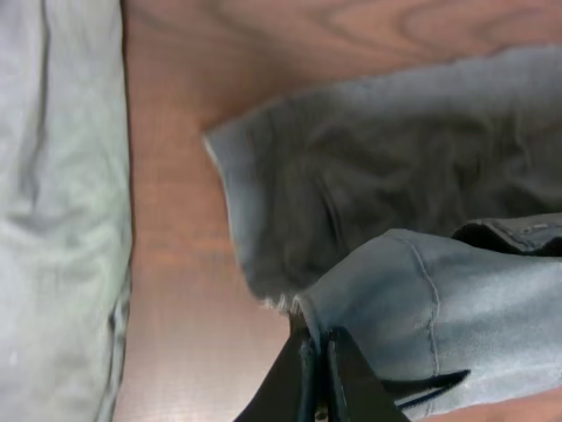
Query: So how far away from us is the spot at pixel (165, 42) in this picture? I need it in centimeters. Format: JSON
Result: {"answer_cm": 37.5}
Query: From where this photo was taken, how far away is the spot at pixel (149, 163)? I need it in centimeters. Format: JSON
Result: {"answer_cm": 35.5}
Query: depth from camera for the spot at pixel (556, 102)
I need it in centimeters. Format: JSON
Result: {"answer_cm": 42.9}
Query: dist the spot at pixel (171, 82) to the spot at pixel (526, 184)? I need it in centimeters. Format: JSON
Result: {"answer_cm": 38.6}
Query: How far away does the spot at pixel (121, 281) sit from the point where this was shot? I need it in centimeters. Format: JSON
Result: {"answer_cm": 31.7}
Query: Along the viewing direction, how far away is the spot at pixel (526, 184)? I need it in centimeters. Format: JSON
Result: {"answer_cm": 39.5}
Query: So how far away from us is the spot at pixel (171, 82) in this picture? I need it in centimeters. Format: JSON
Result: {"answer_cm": 37.0}
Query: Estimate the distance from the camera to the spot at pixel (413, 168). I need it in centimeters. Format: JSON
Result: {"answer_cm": 38.9}
